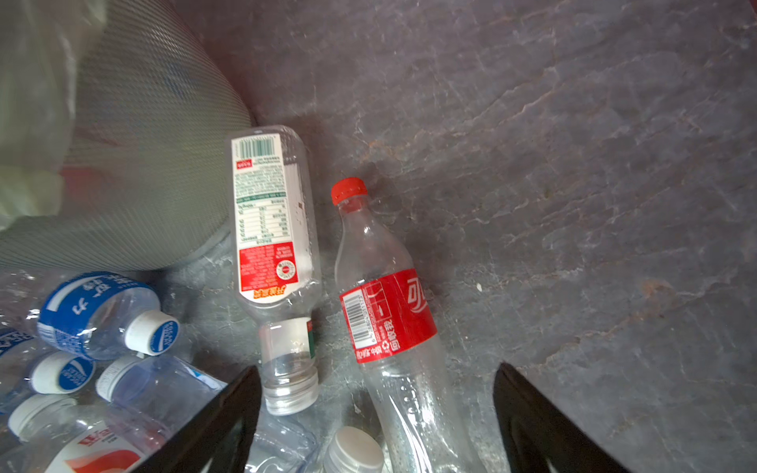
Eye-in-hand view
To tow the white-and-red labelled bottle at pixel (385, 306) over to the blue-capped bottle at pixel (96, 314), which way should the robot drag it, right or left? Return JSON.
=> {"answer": "left"}
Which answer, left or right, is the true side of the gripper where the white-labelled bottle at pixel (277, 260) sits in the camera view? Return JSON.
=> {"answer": "left"}
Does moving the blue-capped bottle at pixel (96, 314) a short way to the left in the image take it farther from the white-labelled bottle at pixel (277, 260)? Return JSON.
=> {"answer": "yes"}
